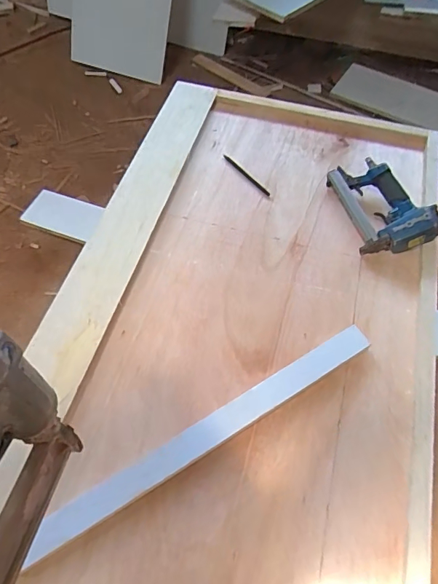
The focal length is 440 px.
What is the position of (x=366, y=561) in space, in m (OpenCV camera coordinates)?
(0.173, 0.316, 0.515)

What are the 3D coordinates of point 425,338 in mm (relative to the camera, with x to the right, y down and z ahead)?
(317, 70, 661)

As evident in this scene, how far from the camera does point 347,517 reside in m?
0.54

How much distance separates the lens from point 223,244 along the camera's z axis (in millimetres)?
760

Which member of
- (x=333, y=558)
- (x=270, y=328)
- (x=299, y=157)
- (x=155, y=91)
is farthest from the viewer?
(x=155, y=91)

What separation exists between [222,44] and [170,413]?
161.3cm

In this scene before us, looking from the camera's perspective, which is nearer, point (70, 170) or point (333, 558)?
point (333, 558)

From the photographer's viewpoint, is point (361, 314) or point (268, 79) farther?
point (268, 79)

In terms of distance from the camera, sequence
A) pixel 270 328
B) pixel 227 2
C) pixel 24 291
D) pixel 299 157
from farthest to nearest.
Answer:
pixel 227 2, pixel 24 291, pixel 299 157, pixel 270 328

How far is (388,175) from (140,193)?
449mm

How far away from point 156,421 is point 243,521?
6.59 inches

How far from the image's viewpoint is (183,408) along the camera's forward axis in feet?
2.02

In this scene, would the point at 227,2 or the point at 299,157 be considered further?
the point at 227,2

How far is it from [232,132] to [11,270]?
753 millimetres

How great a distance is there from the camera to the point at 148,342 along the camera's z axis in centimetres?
66.4

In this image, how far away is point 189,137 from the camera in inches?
34.19

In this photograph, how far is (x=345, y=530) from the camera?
1.749 ft

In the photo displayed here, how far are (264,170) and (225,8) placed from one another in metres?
0.91

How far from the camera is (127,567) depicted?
0.52 m

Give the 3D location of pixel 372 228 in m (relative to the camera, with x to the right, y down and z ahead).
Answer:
(0.272, -0.114, 0.767)

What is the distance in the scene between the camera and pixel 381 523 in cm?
53.0

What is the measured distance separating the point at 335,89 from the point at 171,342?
4.603 ft

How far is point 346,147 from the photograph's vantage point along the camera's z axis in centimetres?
88.3
